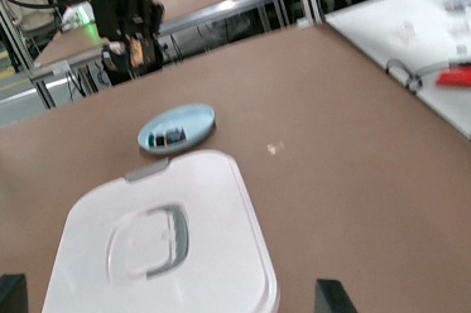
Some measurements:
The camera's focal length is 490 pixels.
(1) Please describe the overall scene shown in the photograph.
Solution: The photograph shows a brown tabletop holding a large white container with a grey handle and a small light blue dish with a few small dark items in it. Other work surfaces, cables and dark equipment are visible in the background. The dark tips of a gripper appear at the lower edge of the view.
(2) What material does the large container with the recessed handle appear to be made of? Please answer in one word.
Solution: Plastic
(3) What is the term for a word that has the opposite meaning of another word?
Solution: An antonym.
(4) Please report the left/right offset of the box at (162, 279) from the gripper. Report lengths in centimeters.
Solution: About 3.0 cm to the left.
(5) How far forward until the jaws are level with the box at (162, 279) in centimeters?
Solution: 28.7 cm or so.
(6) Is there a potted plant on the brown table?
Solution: No, there is not.
